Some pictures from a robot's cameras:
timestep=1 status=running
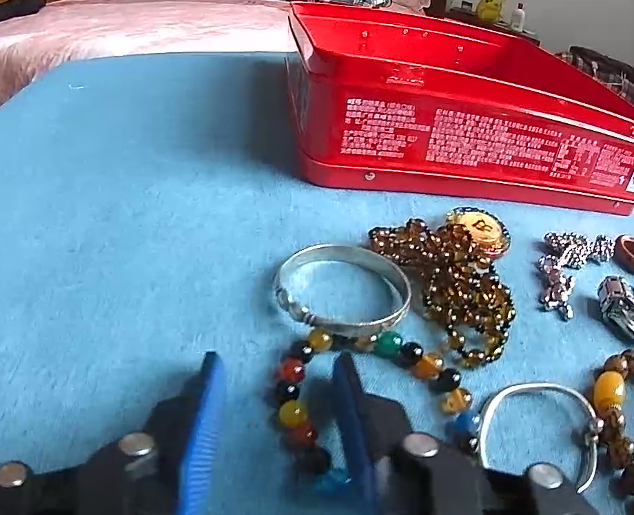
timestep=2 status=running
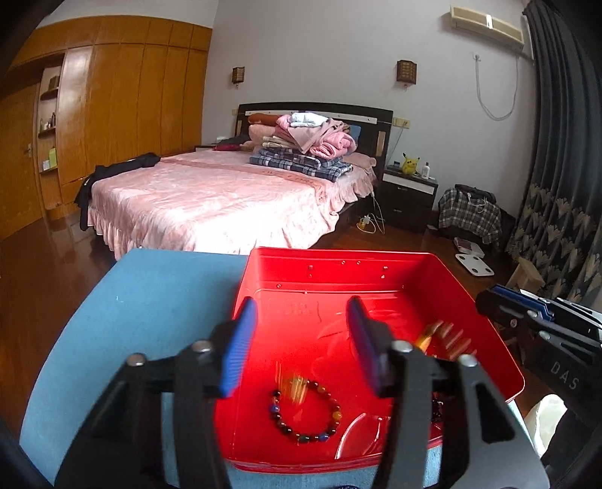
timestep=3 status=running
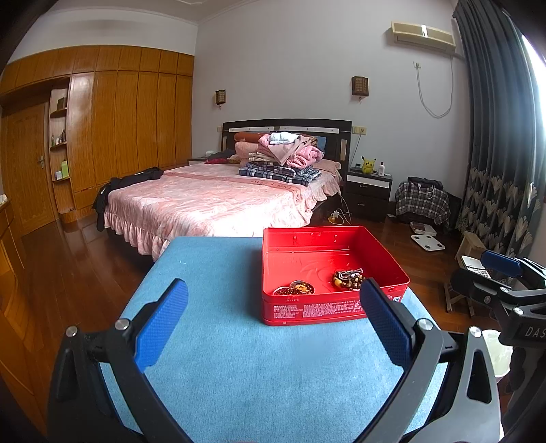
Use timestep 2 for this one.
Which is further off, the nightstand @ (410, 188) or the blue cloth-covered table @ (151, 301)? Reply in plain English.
Between the blue cloth-covered table @ (151, 301) and the nightstand @ (410, 188), the one that lies farther from the camera is the nightstand.
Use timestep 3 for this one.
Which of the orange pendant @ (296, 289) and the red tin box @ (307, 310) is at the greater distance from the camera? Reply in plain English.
Seen from the camera, of the orange pendant @ (296, 289) and the red tin box @ (307, 310) the further one is the orange pendant.
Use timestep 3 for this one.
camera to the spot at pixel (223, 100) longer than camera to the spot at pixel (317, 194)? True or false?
true
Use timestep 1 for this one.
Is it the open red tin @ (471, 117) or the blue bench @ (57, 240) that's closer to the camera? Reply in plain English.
In the comparison between the open red tin @ (471, 117) and the blue bench @ (57, 240), the closer to the camera is the blue bench.
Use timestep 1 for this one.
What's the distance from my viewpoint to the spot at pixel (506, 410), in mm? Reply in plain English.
In camera coordinates, the spot at pixel (506, 410) has a depth of 124 mm.
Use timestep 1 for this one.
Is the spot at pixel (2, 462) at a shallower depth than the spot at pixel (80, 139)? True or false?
true
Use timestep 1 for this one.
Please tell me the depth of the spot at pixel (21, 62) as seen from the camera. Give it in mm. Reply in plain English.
The distance from the camera to the spot at pixel (21, 62) is 689 mm.
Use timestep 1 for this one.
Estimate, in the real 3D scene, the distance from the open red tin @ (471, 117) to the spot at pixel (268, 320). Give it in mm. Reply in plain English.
The estimated distance from the spot at pixel (268, 320) to the open red tin @ (471, 117) is 138 mm.
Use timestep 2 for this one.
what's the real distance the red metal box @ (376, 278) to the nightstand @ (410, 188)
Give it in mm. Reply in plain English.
A straight line from the red metal box @ (376, 278) to the nightstand @ (410, 188) would be 1719 mm long.
